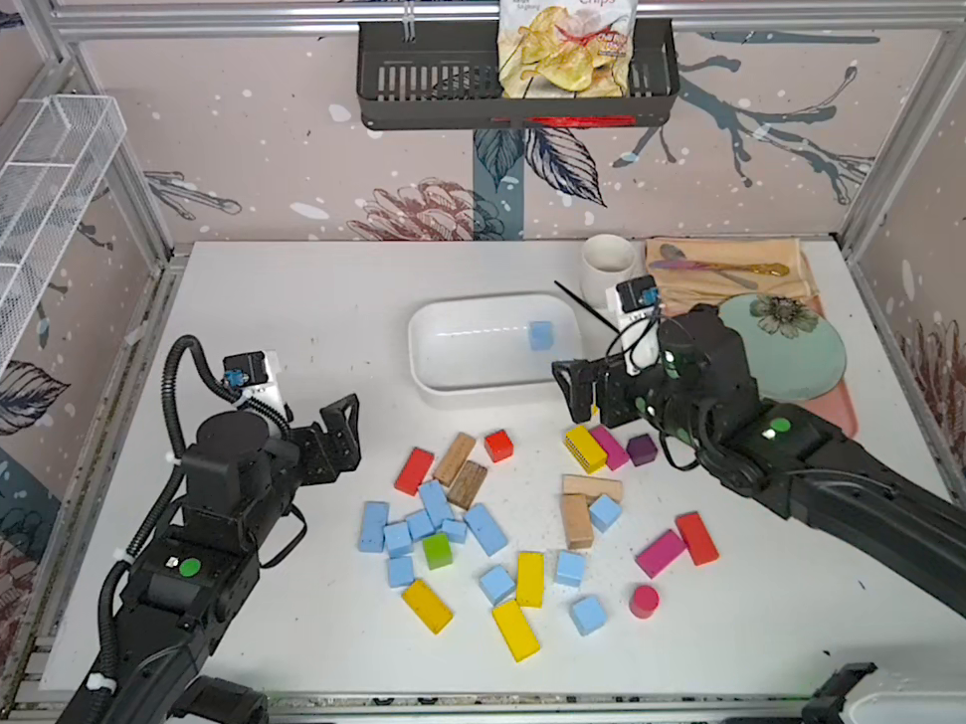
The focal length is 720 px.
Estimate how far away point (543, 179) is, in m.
1.18
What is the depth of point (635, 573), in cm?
87.6
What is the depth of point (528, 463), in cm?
96.5
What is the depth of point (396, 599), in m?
0.86
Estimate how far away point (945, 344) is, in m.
1.04
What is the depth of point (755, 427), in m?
0.60
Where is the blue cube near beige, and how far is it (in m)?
(603, 513), 0.897 m
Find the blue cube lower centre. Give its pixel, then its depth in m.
(496, 582), 0.852 m
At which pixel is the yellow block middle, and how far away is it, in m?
(533, 569), 0.871 m
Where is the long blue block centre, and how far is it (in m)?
(489, 537), 0.902 m
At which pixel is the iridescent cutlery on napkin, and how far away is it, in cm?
(674, 259), 119.0 cm
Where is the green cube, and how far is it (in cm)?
(440, 551), 87.7 cm
